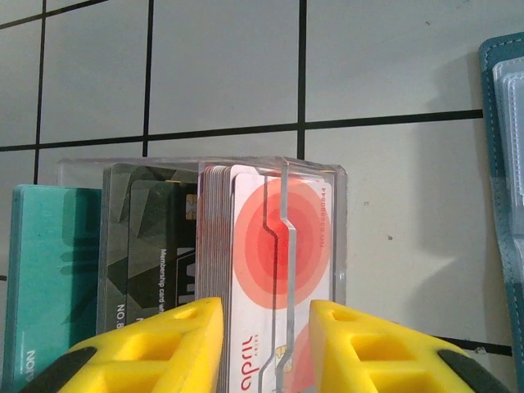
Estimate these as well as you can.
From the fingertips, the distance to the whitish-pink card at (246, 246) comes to 29mm.
